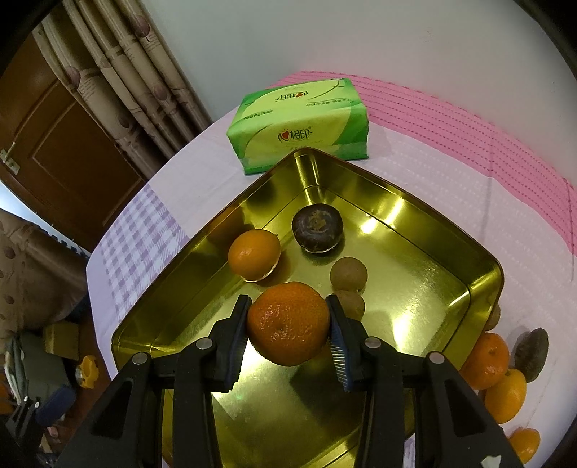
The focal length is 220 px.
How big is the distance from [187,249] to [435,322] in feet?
0.62

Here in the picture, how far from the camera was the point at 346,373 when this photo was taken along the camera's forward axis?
0.217ft

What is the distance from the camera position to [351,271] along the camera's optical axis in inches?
5.44

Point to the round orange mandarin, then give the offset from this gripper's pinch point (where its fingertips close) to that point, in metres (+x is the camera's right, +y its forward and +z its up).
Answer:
[289, 322], offset (-0.001, -0.037, 0.002)

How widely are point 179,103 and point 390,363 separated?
43.04 inches

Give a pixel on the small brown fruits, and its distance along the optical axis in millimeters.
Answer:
(348,274), 138 millimeters

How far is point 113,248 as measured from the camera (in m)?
0.26

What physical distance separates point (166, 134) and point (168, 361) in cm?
102.7

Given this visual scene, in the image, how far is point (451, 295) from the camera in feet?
0.43

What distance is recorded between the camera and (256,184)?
0.544ft

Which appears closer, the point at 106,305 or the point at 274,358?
the point at 274,358

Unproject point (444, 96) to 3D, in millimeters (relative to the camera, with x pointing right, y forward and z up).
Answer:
(249, 230, 236)

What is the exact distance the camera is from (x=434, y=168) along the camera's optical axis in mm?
183

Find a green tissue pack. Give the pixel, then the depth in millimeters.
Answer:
(299, 126), 179 millimeters

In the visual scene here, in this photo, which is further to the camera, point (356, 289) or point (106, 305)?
point (106, 305)

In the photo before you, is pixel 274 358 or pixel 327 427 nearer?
pixel 274 358

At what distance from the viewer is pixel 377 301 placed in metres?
0.15

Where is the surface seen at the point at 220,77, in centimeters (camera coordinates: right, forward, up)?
(-21.3, 52.5, 51.8)

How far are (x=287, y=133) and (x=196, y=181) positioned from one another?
0.472 feet

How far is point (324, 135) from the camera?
0.19 m

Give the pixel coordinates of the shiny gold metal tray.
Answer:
(483,274)
